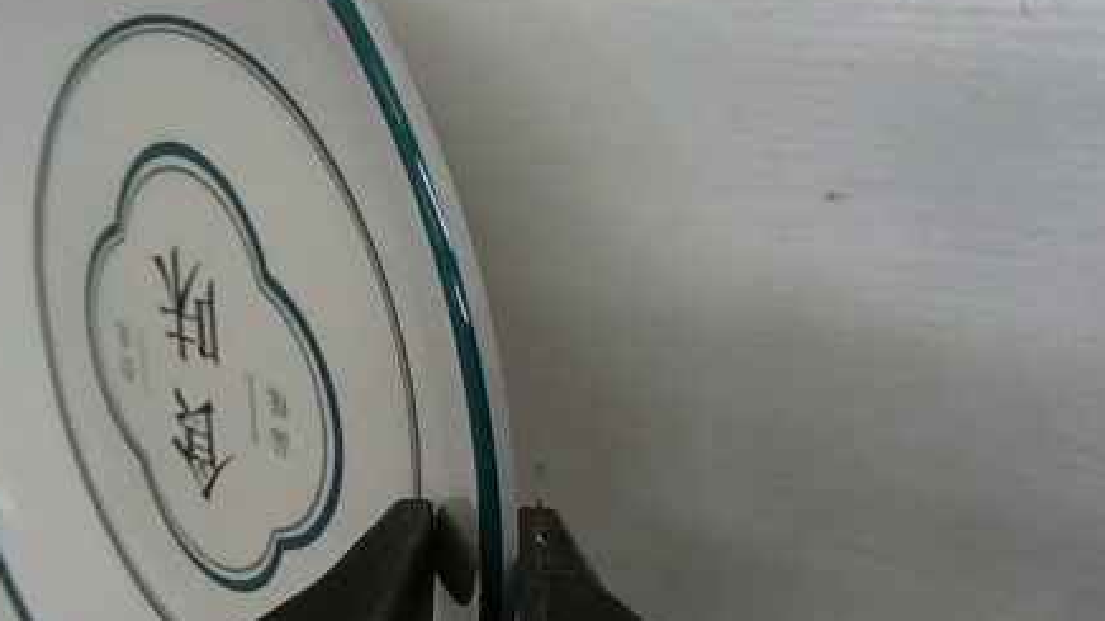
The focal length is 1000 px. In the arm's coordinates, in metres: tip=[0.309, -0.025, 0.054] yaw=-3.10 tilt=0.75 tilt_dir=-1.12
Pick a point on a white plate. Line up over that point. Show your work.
White plate: pixel (201, 305)
Where the gripper would land: (570, 456)
Gap right in the picture ≈ -0.068 m
Gap up in the picture ≈ 0.029 m
Picture right, in the arm's axes = (cos(yaw), sin(yaw)) = (cos(-3.10), sin(-3.10)) = (-0.999, -0.042)
Picture up, in the arm's axes = (-sin(yaw), cos(yaw)) = (0.042, -0.999)
Move = gap right * picture right + gap up * picture up = -0.068 * (-0.999, -0.042) + 0.029 * (0.042, -0.999) = (0.069, -0.026) m
Target = tip + move = (0.309, -0.025) + (0.069, -0.026) = (0.378, -0.051) m
Distance to move = sqrt(0.069^2 + (-0.026)^2) = 0.074 m
Lined up before moving (within 0.02 m)? 0.074 >= 0.02, so no
